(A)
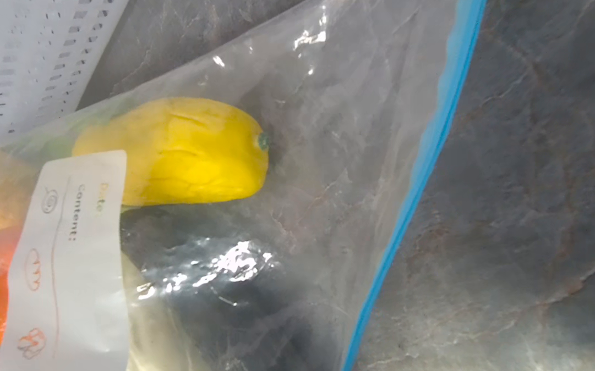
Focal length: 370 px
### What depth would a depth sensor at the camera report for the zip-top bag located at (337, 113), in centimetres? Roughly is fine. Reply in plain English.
The zip-top bag located at (337, 113) sits 15cm from the camera.

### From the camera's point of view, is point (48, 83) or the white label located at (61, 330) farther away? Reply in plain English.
Between the white label located at (61, 330) and point (48, 83), the more distant from the lens is point (48, 83).

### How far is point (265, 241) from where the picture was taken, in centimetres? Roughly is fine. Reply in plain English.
The estimated depth of point (265, 241) from the camera is 19cm.

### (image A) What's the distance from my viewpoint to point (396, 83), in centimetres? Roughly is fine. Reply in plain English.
In camera coordinates, point (396, 83) has a depth of 13cm.

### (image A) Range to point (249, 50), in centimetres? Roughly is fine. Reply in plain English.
The distance from the camera to point (249, 50) is 18cm.

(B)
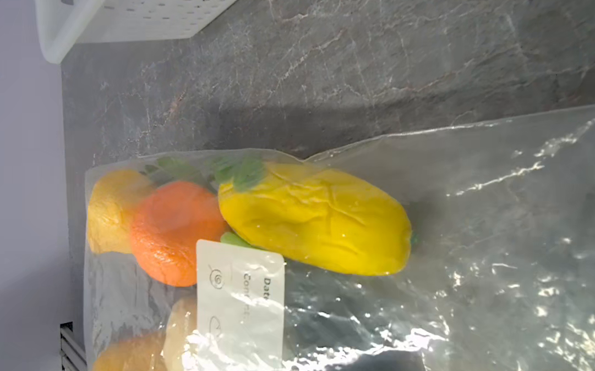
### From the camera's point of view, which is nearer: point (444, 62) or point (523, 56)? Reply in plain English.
Of point (444, 62) and point (523, 56), the camera is closer to point (523, 56).

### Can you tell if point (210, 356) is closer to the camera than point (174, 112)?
Yes.

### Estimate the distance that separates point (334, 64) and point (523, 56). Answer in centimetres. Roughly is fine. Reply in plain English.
A string stretched from point (334, 64) to point (523, 56) would measure 11cm.

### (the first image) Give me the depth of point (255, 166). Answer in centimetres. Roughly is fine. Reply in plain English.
Point (255, 166) appears at a camera distance of 16cm.

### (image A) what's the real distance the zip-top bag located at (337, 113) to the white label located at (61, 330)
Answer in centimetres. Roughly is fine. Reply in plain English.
The zip-top bag located at (337, 113) and the white label located at (61, 330) are 13cm apart.

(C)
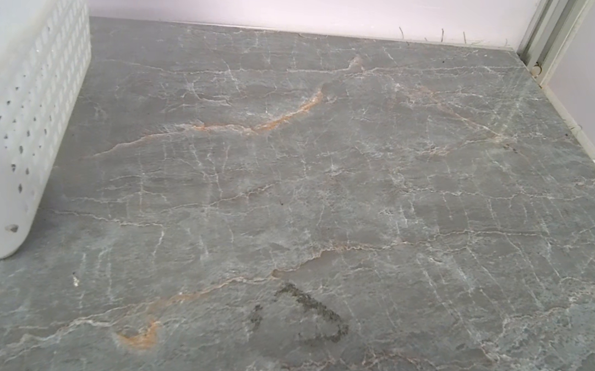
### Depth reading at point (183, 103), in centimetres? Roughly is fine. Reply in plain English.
The estimated depth of point (183, 103) from the camera is 30cm.

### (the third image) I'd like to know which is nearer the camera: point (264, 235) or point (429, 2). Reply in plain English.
Of point (264, 235) and point (429, 2), the shallower in depth is point (264, 235).

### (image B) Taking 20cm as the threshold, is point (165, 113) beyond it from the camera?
Yes.

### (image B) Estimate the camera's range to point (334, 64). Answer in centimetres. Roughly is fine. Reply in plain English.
The camera is separated from point (334, 64) by 22cm.

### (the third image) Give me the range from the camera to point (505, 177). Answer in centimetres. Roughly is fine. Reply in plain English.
Measured from the camera, point (505, 177) is 26cm away.

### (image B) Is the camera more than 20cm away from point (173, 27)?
Yes.

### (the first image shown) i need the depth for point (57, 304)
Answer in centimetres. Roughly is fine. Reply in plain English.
The depth of point (57, 304) is 15cm.

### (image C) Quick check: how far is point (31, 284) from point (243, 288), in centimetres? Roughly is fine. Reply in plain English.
Between point (31, 284) and point (243, 288), the distance is 10cm.

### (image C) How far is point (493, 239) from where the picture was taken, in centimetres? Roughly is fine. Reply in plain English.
The camera depth at point (493, 239) is 22cm.

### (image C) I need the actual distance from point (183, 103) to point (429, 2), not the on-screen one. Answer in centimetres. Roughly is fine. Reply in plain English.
Measured point to point, point (183, 103) and point (429, 2) are 29cm apart.

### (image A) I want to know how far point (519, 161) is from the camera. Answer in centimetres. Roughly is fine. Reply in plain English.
The depth of point (519, 161) is 11cm.

